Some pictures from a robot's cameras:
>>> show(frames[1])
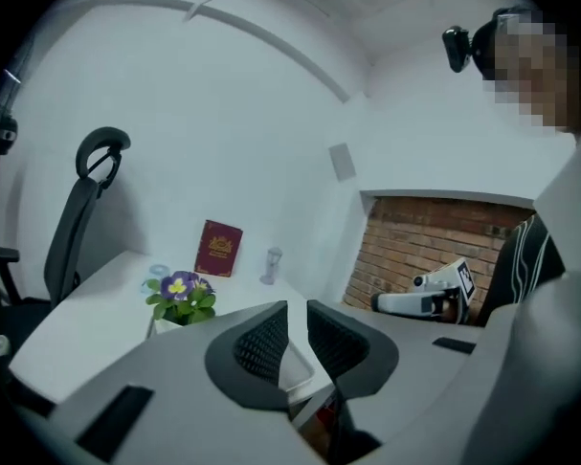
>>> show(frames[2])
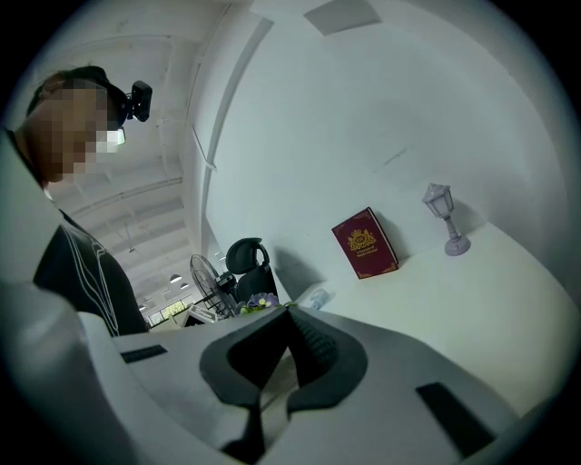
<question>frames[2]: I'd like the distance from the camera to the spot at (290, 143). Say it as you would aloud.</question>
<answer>Fifty-five centimetres.</answer>
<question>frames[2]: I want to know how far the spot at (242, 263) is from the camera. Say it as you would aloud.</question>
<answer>Sixty-four centimetres.</answer>
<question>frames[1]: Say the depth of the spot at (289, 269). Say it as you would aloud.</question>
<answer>Eighty-two centimetres.</answer>
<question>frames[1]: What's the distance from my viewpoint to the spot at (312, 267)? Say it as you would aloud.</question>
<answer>Ninety centimetres.</answer>
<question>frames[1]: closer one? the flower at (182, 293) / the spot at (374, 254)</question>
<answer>The flower at (182, 293).</answer>
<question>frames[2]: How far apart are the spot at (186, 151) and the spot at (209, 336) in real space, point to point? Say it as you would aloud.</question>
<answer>Two hundred fifty-seven centimetres.</answer>
